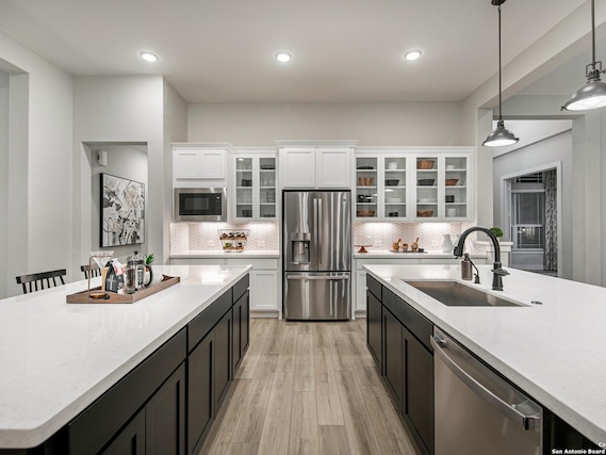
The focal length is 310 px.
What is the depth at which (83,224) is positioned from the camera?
12.9 ft

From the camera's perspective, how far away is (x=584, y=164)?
169 inches

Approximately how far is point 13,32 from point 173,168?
1.94m

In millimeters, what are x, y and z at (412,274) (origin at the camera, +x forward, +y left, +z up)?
(2390, -845, -360)

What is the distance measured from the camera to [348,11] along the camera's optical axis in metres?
2.71

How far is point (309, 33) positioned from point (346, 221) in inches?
88.3

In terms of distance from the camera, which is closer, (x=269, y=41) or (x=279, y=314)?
(x=269, y=41)

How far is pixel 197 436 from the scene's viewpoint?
151cm

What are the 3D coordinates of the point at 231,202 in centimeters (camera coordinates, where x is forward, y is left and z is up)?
(448, 103, 35)

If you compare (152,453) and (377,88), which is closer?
(152,453)

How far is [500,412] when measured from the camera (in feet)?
2.92

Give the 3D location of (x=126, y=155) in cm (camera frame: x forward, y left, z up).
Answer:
(490, 279, 115)

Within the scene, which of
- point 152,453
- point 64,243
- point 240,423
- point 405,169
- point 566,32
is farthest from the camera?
point 405,169

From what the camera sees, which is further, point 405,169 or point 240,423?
point 405,169

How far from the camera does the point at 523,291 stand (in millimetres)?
1717

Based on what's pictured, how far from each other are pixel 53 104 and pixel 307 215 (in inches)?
129

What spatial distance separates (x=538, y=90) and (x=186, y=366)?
207 inches

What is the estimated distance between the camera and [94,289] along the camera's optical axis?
175 centimetres

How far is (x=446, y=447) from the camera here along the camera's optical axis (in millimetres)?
1212

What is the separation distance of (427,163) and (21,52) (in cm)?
495

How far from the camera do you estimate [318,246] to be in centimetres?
421

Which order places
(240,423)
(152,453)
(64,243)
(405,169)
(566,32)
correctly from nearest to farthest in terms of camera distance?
(152,453), (240,423), (566,32), (64,243), (405,169)

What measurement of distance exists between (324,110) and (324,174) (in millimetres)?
1173
